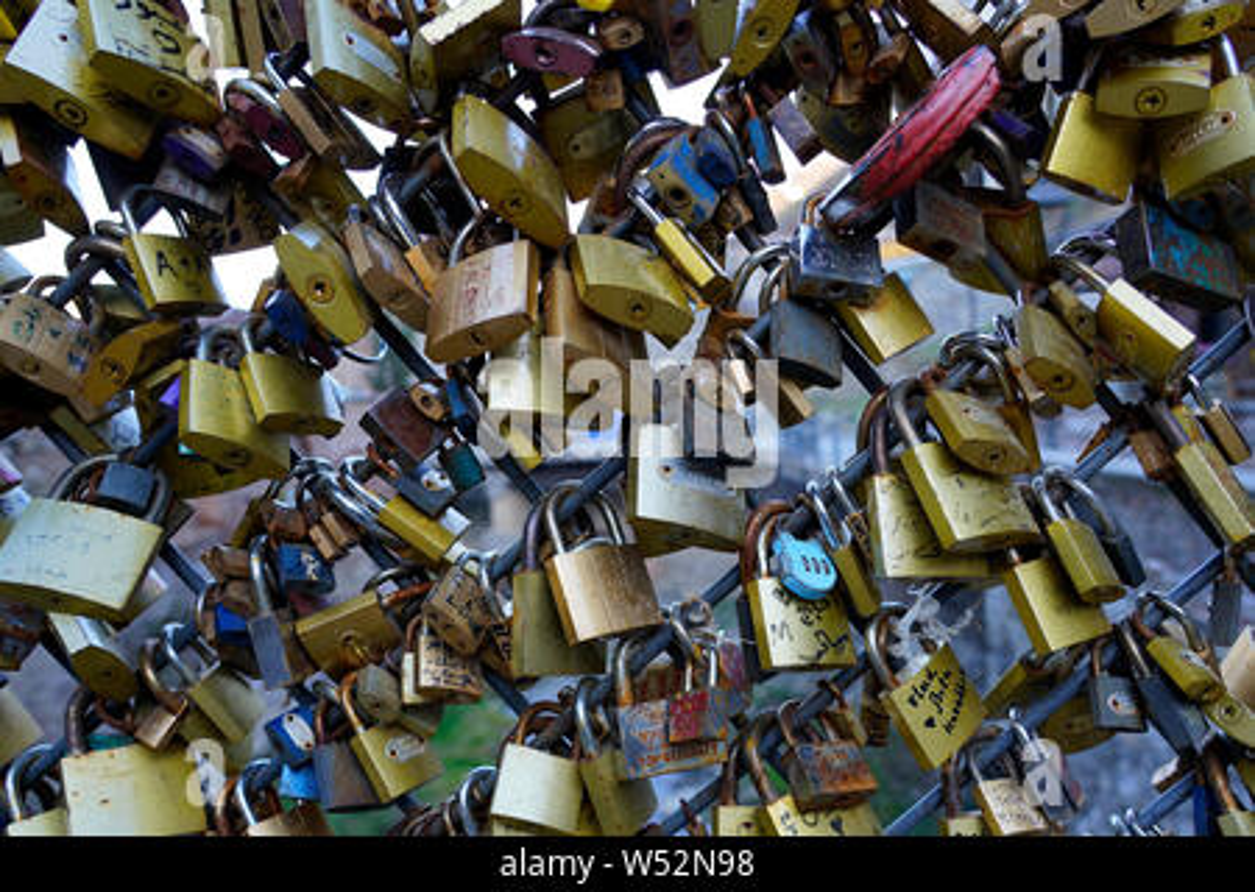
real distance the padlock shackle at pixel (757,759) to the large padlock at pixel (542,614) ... 11.2 centimeters
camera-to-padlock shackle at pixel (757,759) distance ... 81.1 centimeters
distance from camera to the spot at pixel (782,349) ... 78.4 centimeters
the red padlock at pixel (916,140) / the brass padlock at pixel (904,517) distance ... 15.2 centimeters
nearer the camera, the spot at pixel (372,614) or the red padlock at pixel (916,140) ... the red padlock at pixel (916,140)
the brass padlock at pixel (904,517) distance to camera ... 77.5 centimeters
